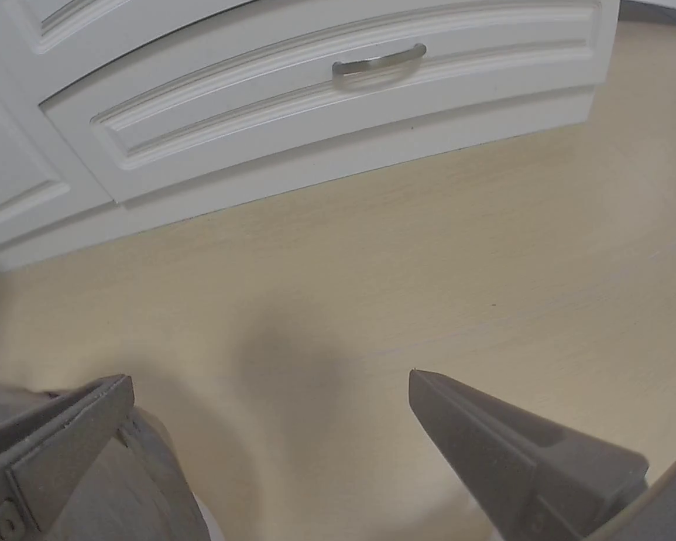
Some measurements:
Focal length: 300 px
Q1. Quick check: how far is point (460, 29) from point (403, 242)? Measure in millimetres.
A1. approx. 258 millimetres

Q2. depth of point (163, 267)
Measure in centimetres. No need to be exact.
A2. approx. 39 centimetres

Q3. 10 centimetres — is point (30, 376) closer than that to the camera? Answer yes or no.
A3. no

